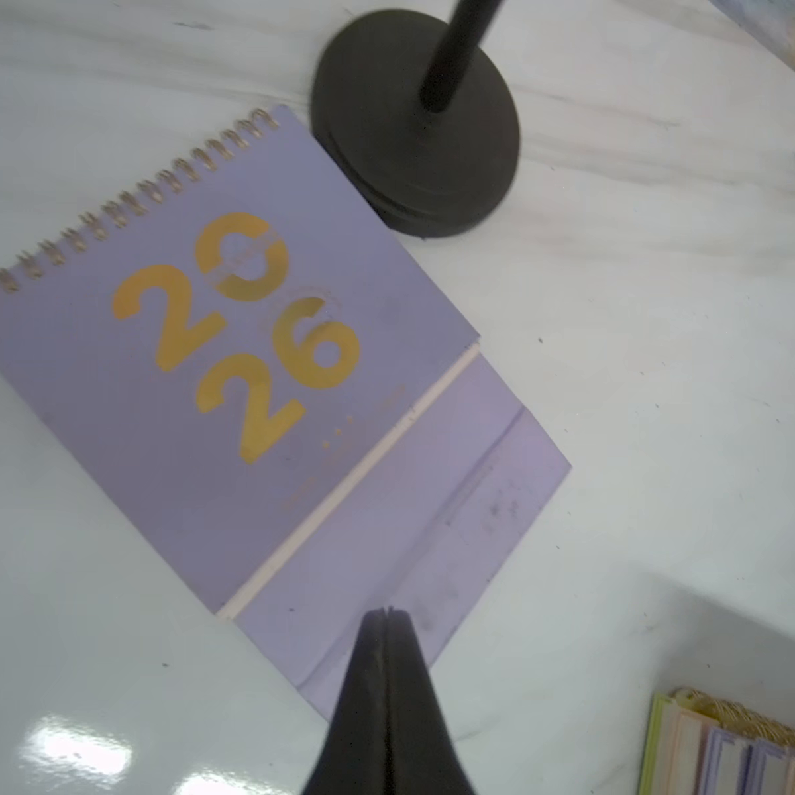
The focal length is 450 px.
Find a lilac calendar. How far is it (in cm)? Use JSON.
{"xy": [229, 340], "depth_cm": 17.3}
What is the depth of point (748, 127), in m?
0.323
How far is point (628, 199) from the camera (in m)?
0.272
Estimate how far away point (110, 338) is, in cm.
16.1
